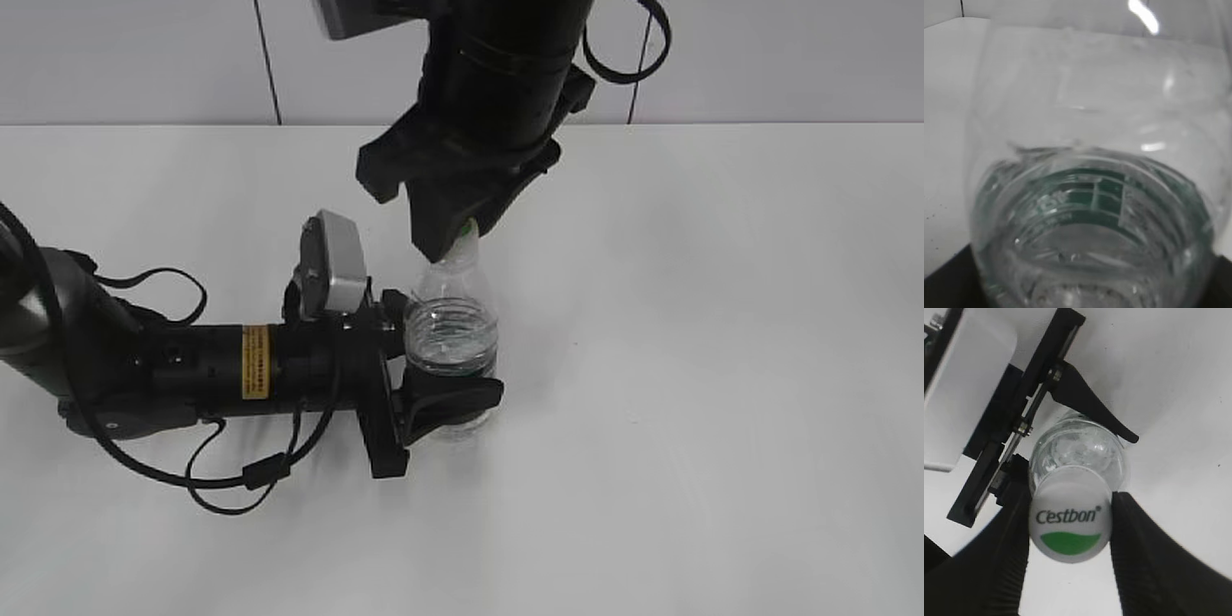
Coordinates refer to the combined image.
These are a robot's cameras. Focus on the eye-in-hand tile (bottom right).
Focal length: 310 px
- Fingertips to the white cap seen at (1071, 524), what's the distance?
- approximately 1.3 cm
